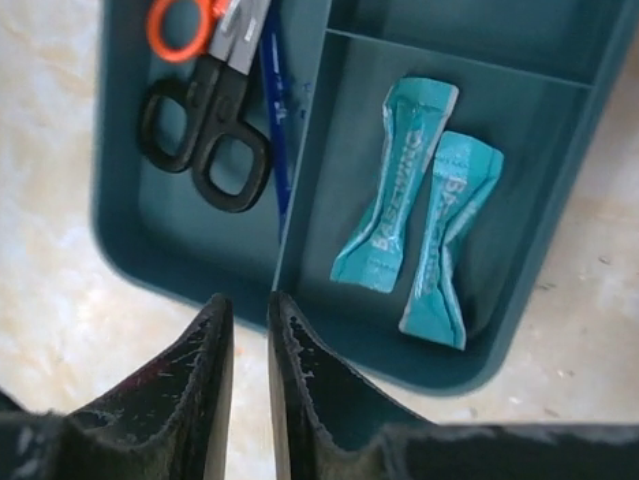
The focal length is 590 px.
The axial distance from the jaws to the teal compartment tray at column 505, row 19 is 79 mm.
Lining my fingers up with the teal packet at column 421, row 97 takes a sideways move of 54 mm right.
The teal packet at column 421, row 97 has a depth from the camera of 189 mm.
Centering the tool tip on the teal compartment tray at column 505, row 19 calls for a sideways translation of 76 mm right.
